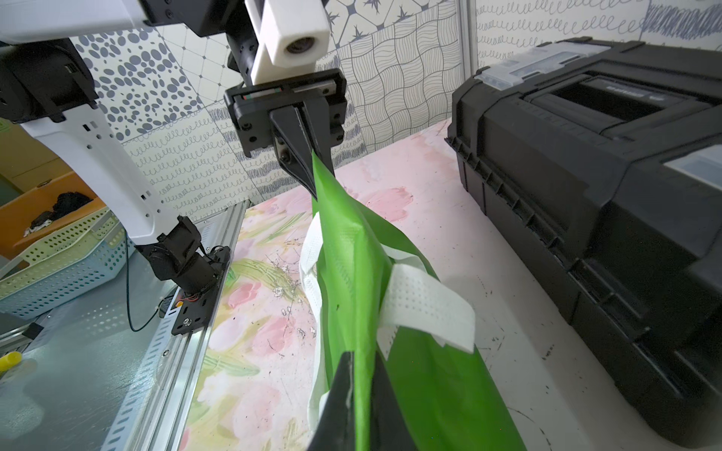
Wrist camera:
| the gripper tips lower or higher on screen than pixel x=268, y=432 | Higher. |
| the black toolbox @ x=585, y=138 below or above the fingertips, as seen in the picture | Above. |
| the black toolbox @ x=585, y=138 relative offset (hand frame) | 18 cm right, 5 cm up, 15 cm forward. |
